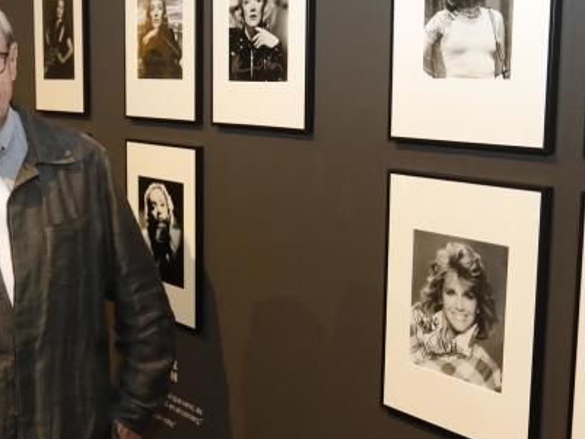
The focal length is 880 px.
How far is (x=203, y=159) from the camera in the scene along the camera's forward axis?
239 centimetres

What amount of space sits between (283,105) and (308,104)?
0.08 metres

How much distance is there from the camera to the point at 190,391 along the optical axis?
102 inches

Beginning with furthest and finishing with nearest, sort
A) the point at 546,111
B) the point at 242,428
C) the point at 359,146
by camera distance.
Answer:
the point at 242,428 → the point at 359,146 → the point at 546,111

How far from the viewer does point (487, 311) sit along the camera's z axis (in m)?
1.72

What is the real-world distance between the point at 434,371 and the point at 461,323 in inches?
5.2

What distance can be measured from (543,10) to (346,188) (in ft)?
1.98

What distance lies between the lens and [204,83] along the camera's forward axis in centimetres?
235

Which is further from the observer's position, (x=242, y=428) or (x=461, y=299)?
(x=242, y=428)

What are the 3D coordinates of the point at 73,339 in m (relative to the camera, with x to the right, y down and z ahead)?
(-0.50, 0.27, 1.98)

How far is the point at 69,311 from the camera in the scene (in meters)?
1.96

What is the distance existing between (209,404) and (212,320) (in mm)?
250

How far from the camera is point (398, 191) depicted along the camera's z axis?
6.07ft

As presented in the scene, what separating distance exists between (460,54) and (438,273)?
43 cm

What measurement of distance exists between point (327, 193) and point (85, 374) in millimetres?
700

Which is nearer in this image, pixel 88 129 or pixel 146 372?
pixel 146 372

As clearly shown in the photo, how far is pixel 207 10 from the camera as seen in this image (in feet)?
7.54

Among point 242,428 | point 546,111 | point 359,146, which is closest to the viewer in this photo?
point 546,111

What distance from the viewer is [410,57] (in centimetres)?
178

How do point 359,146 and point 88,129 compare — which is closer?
point 359,146

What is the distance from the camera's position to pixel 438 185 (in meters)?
1.77

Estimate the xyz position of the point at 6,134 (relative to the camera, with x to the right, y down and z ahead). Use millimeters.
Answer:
(-650, -192, 1937)

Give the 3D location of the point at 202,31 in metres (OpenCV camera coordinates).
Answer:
(-0.24, -0.50, 2.31)
